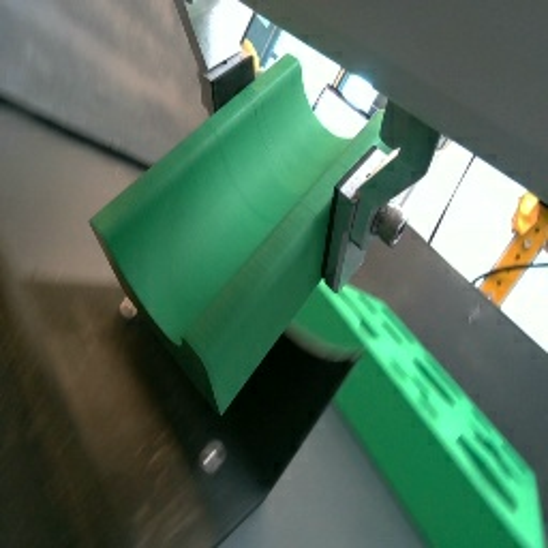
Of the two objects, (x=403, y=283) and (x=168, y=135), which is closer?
(x=168, y=135)

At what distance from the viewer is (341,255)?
118mm

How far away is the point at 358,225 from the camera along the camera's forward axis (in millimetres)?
109

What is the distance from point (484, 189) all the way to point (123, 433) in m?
2.232

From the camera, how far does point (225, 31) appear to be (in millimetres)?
128

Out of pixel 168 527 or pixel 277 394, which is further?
pixel 277 394

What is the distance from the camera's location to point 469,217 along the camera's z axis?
1.901m

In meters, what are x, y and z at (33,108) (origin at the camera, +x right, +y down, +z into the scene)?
(-0.194, -0.103, 0.273)

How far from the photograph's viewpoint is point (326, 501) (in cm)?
19.8

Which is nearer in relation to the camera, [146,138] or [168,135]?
[146,138]

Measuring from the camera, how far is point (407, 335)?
0.454 m

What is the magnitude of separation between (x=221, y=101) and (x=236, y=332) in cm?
7.5

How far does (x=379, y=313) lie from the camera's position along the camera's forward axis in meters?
0.424

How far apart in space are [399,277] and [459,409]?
9.11 inches

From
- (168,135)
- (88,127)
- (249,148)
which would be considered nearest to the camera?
(249,148)

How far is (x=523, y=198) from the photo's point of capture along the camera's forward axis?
1.751 feet

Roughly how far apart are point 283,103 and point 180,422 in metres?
0.116

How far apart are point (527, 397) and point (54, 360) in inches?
22.14

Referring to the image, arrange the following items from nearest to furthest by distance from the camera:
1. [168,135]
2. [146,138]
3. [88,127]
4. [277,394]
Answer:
[277,394] < [88,127] < [146,138] < [168,135]

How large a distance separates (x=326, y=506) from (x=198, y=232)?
0.150 metres

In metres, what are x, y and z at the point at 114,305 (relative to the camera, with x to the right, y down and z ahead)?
(-0.083, 0.013, 0.180)

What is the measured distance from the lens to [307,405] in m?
0.152

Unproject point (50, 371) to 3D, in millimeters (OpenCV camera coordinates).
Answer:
(-86, 29, 130)
